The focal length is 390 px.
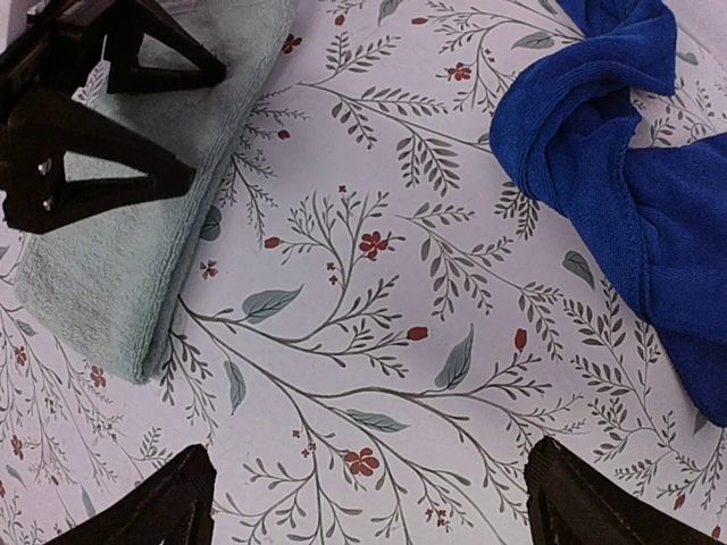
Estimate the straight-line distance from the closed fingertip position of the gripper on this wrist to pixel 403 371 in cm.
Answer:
8.4

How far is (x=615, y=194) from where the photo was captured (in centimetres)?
14.8

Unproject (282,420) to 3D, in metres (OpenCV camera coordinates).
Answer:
(-0.041, 0.074, 0.177)

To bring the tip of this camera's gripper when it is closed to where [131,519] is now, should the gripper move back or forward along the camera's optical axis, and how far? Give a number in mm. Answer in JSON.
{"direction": "back", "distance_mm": 38}

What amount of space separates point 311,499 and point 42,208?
0.604 ft

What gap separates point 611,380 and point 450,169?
138mm

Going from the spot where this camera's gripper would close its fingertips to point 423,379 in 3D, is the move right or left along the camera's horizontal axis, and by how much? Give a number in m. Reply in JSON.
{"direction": "right", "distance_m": 0.026}

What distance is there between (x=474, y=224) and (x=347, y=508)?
15.5cm

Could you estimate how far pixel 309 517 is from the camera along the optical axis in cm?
16.8

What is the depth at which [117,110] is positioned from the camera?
20.8cm

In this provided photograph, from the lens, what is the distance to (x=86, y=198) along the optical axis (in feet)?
0.445

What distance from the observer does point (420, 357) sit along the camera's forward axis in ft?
0.578

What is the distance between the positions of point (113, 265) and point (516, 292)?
219mm

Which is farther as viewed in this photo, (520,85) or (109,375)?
(109,375)

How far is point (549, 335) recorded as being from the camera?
6.77 inches

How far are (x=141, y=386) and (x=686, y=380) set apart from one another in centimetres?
30.4

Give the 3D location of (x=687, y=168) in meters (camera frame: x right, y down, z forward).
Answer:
(0.177, -0.055, 0.156)

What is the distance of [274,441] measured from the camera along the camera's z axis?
0.577 feet

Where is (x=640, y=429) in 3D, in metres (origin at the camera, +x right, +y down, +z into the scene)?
(0.147, 0.085, 0.158)

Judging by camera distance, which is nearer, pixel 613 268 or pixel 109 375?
pixel 613 268

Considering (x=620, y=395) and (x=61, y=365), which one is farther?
(x=61, y=365)

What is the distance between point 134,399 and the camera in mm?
186

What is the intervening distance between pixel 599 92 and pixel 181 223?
0.751ft

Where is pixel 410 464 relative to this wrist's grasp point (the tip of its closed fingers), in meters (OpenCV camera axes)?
(0.020, 0.041, 0.075)

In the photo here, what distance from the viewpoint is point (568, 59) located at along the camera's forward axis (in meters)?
0.149
